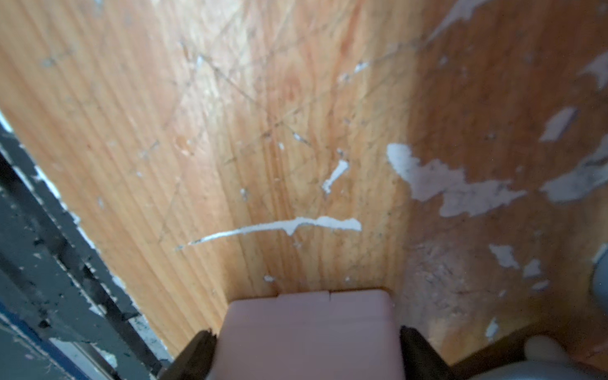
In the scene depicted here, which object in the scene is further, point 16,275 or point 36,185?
point 16,275

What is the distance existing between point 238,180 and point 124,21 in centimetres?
4.0

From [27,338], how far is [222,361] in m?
0.119

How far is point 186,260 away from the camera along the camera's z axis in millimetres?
96

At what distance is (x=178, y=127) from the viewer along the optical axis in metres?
0.070

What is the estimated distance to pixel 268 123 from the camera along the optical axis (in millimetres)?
67

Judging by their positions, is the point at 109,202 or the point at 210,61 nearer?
the point at 210,61

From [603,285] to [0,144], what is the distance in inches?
6.94

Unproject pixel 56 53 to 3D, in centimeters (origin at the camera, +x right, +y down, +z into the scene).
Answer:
(-5.6, -2.9, 6.3)

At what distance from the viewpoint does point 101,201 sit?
0.277 feet

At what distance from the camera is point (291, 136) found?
0.225 feet

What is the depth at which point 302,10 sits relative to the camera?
2.14 inches

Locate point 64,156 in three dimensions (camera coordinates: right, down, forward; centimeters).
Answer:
(-6.6, -0.9, 7.7)

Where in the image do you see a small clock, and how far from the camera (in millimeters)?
[306,354], 79 millimeters

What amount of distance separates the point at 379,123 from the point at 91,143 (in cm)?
7.5

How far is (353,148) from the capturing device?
0.226 feet

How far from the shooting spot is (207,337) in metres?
0.090

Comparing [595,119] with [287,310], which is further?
[287,310]
